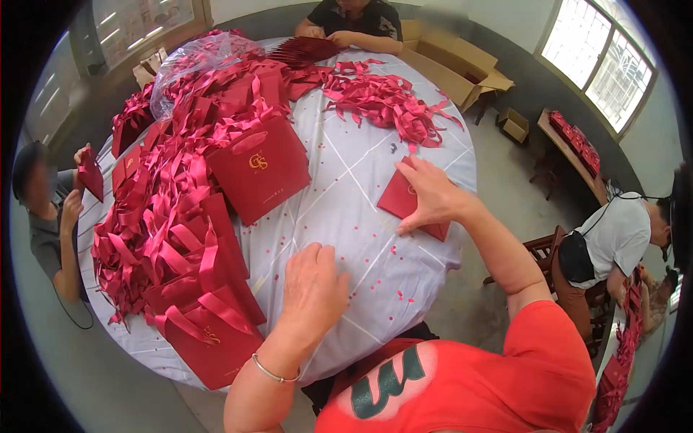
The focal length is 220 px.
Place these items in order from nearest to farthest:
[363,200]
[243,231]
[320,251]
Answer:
1. [320,251]
2. [243,231]
3. [363,200]

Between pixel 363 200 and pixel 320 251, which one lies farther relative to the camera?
pixel 363 200

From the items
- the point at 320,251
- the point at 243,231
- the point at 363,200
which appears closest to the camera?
the point at 320,251

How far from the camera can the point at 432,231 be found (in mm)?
376

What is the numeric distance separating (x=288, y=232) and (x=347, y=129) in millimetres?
280

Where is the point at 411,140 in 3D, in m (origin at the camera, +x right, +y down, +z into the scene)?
(0.137, -0.181, 0.476)

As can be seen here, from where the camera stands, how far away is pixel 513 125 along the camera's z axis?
5.936 ft

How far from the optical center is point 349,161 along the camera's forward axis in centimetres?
43.3

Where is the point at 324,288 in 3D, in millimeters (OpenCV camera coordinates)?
(-31, 78, 239)

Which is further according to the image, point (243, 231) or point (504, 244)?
point (243, 231)

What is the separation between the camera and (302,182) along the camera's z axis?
0.392 metres

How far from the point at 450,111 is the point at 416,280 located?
1.754ft

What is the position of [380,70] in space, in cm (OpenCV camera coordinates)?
(10.5, -53.9, 67.1)

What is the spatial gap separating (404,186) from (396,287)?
0.187 m

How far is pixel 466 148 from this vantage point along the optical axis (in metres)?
0.506

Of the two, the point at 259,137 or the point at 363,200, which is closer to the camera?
the point at 259,137

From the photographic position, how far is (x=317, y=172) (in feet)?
1.354

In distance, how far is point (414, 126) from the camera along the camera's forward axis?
47.7 cm

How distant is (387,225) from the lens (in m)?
0.379

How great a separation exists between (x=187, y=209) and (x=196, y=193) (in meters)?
0.026

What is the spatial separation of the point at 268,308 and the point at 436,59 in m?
1.724

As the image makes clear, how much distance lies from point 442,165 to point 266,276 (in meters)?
0.416

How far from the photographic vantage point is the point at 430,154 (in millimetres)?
465
